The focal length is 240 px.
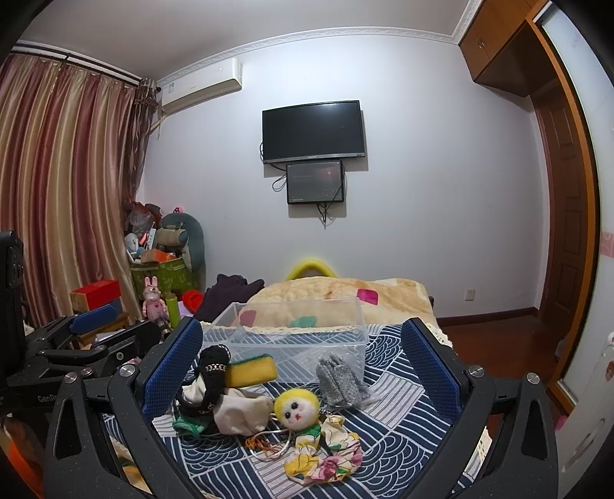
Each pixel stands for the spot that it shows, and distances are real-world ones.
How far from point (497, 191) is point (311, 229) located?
5.053 ft

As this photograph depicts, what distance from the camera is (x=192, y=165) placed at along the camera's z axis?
1.81 m

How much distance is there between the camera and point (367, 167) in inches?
60.59

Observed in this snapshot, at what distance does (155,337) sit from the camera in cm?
13.4

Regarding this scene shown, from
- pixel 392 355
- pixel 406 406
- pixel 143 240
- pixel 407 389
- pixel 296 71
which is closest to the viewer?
pixel 406 406

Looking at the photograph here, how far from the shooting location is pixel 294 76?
1.51 meters

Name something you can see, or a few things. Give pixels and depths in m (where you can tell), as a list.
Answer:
- clear bag [340, 377]
- white cloth [241, 411]: 0.204 m
- yellow-headed doll [302, 414]: 0.202 m
- black headband [213, 374]: 0.216 m
- blanket-covered bed [338, 295]
- yellow sponge [251, 370]: 0.244 m

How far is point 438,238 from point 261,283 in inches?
50.43

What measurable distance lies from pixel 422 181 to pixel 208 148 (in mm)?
1708

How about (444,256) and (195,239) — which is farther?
(195,239)

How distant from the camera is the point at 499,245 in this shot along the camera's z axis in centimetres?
139.9

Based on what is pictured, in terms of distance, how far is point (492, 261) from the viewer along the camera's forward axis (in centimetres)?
143.6

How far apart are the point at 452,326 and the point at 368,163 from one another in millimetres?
1437

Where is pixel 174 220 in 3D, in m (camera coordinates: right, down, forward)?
(-1.072, -0.296, 1.809)

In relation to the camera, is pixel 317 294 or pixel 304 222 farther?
pixel 304 222

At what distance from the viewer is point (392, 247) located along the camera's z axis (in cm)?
160.3

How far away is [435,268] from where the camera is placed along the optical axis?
1558 mm

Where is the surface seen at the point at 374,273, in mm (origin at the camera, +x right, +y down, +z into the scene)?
(541, 132, 1662)
